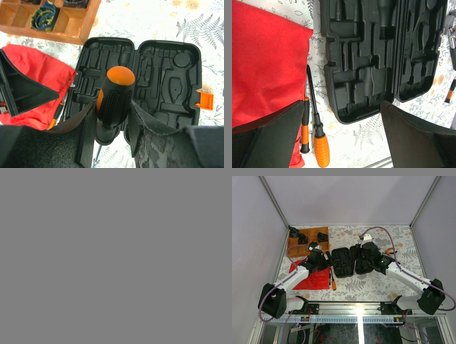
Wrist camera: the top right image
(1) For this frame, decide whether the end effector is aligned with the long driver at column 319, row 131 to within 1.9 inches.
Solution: No.
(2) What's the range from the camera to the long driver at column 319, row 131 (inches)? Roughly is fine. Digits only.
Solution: 9
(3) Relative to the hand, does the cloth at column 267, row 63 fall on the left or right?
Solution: left
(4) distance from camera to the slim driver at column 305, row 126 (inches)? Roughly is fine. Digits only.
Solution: 8
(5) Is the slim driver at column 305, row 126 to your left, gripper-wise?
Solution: Yes.
